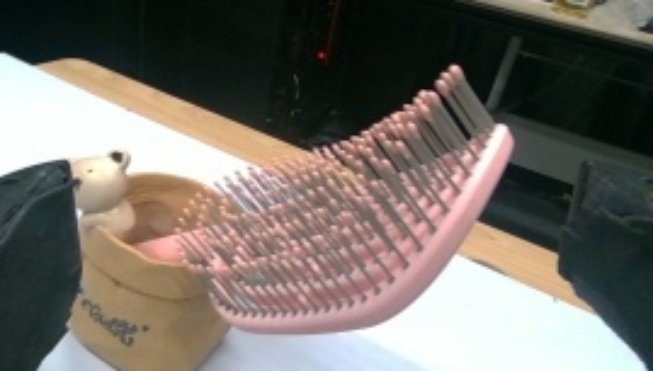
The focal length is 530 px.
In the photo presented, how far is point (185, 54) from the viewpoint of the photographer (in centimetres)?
157.0

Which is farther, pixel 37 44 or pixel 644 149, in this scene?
pixel 644 149

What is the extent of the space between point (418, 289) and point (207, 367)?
0.181 m

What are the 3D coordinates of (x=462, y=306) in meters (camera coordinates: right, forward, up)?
(0.086, 0.357, -0.077)

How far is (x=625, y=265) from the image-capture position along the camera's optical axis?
80 millimetres

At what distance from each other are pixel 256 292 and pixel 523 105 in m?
1.590

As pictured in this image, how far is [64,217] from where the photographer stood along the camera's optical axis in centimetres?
8.0

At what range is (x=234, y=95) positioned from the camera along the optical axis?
1617 millimetres

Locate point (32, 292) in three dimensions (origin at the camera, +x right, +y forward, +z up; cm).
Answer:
(-4.2, 7.3, -1.5)

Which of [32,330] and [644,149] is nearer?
[32,330]

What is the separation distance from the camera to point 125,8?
134.5 centimetres

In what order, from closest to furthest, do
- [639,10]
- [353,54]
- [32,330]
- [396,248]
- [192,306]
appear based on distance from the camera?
[32,330]
[396,248]
[192,306]
[639,10]
[353,54]

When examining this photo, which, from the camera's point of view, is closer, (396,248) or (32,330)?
(32,330)

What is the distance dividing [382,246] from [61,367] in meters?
0.194

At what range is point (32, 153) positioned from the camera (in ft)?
1.311

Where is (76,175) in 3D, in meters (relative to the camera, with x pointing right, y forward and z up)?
(-0.105, 0.213, 0.004)

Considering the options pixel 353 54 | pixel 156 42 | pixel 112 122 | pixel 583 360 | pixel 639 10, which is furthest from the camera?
pixel 353 54

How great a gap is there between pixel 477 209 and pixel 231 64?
1.527 meters

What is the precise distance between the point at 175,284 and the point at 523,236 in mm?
1709

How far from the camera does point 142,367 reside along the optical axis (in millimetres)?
242

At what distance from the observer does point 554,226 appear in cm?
186.6

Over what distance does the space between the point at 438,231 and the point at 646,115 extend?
5.373 feet

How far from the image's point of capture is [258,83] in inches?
62.61
